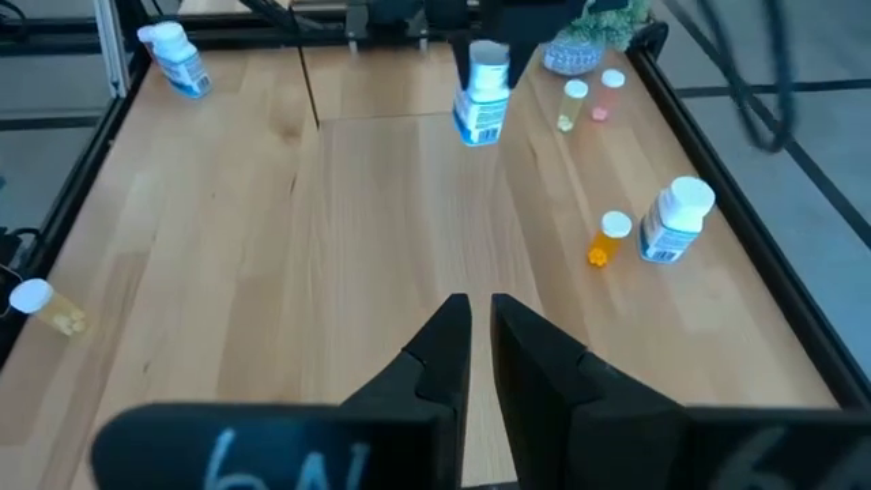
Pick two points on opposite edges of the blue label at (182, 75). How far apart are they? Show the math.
Actual span ≈ 5.1 cm
Endpoints: (169, 82), (202, 65)
Apparent span = sqrt((202 - 169)^2 + (82 - 65)^2) = 37 px
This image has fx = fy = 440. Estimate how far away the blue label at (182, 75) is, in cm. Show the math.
Distance from the camera = focal length * actual span / apparent span = 440 * 5.1 / 37 = 60.6 cm
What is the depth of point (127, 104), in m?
0.601
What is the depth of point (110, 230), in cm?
46.7
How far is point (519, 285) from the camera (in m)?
0.384
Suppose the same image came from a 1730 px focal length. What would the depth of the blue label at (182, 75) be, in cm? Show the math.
Distance from the camera = focal length * actual span / apparent span = 1730 * 5.1 / 37 = 238.5 cm
